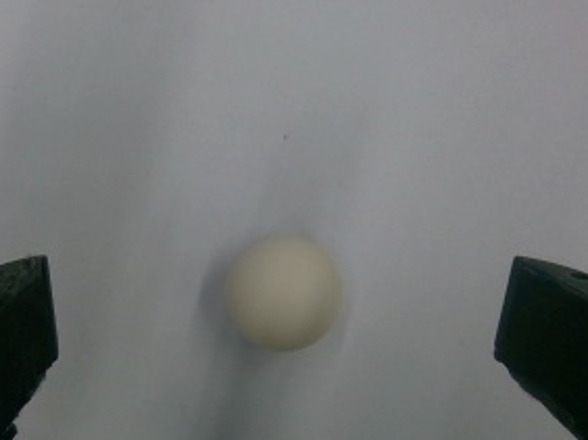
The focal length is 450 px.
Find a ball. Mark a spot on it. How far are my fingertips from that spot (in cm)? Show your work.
Where the fingertips would meet: at (276, 267), depth ≈ 11.2 cm
Ball: at (282, 292), depth ≈ 13.8 cm
Forward = object depth − fingertip depth = 13.8 − 11.2 = 2.6 cm
Right of the fingertips ≈ 0.4 cm
Down from the fingertips ≈ 0.9 cm
Distance = √(forward² + right² + down²) = √(2.6² + 0.4² + 0.9²) = 2.8 cm
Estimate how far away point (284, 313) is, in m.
0.139
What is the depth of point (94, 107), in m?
0.183
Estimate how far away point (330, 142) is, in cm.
17.5
